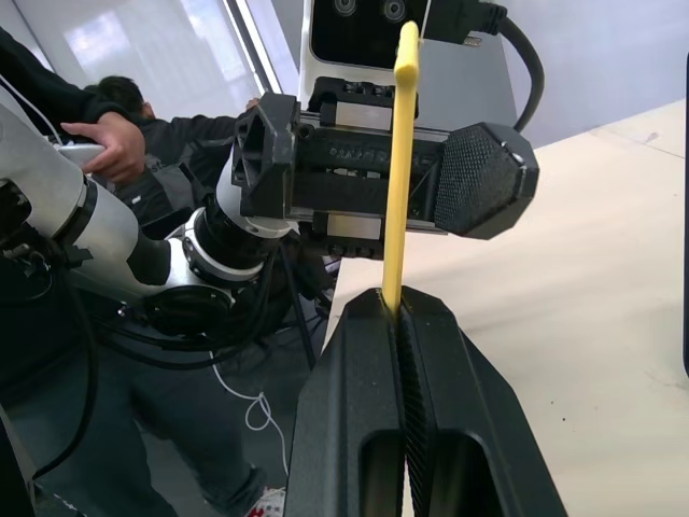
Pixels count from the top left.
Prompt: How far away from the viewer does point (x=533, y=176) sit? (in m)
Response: The depth is 0.087 metres.

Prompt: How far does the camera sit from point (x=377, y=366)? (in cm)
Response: 6.6 centimetres, roughly.

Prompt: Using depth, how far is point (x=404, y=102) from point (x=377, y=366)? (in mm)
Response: 46 millimetres or so.

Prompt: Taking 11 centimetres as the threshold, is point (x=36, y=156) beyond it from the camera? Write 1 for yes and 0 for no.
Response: 1

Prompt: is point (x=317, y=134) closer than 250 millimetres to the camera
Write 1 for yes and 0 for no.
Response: 1

